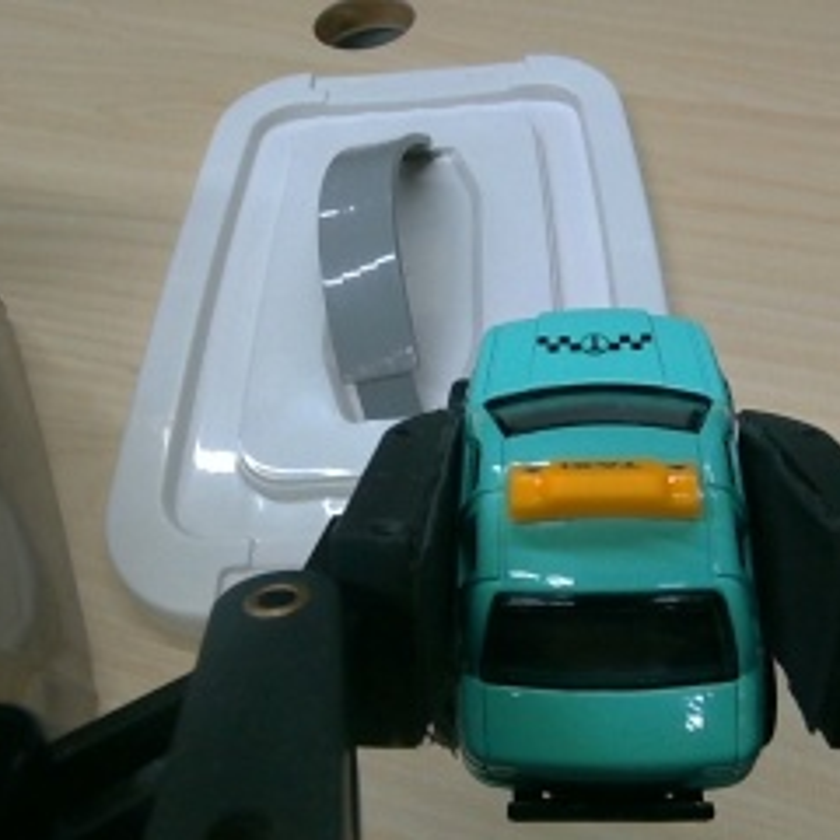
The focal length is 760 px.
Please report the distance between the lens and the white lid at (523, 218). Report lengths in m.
0.276 m
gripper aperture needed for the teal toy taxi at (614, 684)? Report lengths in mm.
32 mm
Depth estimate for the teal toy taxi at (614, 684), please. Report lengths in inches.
3.1 in
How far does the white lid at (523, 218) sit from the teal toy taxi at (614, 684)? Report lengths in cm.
22.2 cm
